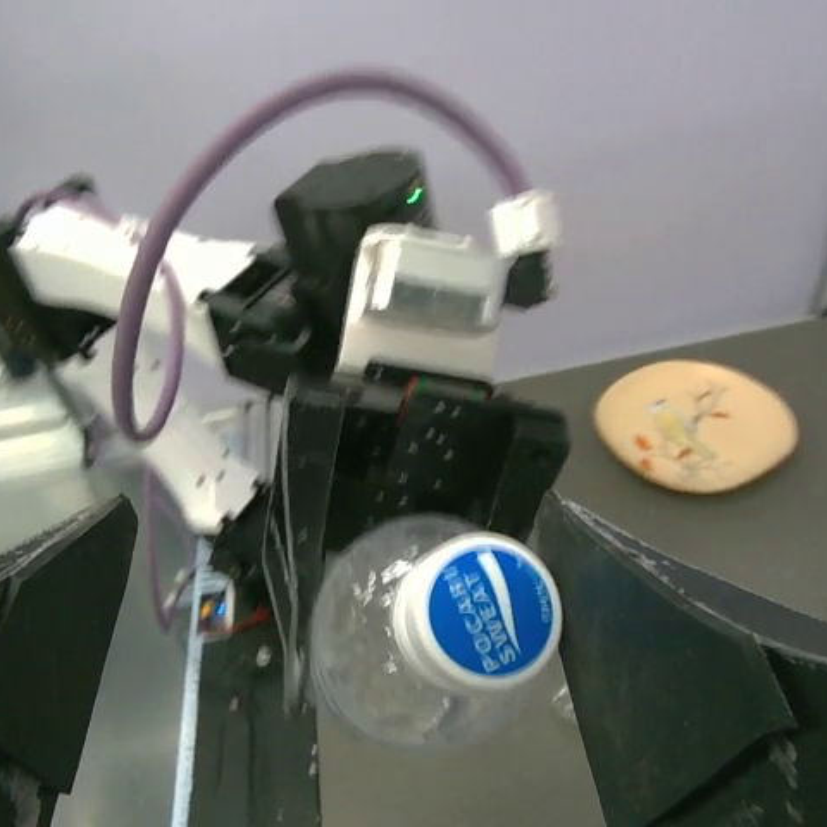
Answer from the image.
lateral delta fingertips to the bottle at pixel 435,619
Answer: Right: 0.019 meters
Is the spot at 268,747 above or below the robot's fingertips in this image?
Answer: Below
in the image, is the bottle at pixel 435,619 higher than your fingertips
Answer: No
